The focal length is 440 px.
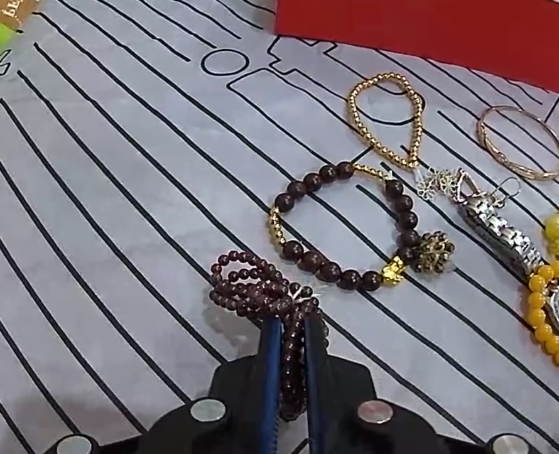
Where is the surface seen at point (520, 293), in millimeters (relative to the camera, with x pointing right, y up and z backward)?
(104, -30, -168)

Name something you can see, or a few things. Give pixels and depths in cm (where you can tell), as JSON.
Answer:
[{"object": "gold bead chain", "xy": [362, 121]}, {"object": "gold bangle", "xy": [521, 142]}, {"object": "small dark-red bead bracelet", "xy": [252, 286]}, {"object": "brown bead bracelet", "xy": [327, 184]}, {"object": "striped grey bedsheet", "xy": [64, 192], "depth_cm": 17.2}, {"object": "empty red box", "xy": [425, 24], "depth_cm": 22.6}]

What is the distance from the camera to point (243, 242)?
0.17 meters

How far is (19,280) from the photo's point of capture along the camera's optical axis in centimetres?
14.9

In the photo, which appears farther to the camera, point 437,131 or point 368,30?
point 368,30

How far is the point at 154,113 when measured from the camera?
200mm

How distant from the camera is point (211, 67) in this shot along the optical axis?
0.22 m

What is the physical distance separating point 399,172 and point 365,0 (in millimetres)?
103

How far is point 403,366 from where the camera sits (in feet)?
0.49

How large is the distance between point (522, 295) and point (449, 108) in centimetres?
11.2

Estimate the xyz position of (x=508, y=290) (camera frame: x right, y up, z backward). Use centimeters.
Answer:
(9.9, -2.8, -16.9)

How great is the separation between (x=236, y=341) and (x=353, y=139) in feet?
0.36

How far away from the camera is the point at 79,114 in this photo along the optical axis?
0.641 feet

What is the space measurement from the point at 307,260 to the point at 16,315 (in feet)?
0.38

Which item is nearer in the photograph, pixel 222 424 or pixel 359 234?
pixel 222 424

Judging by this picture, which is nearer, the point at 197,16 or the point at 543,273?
the point at 543,273

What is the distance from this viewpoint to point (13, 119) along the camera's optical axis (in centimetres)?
18.9

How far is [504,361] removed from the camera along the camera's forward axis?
0.15 meters
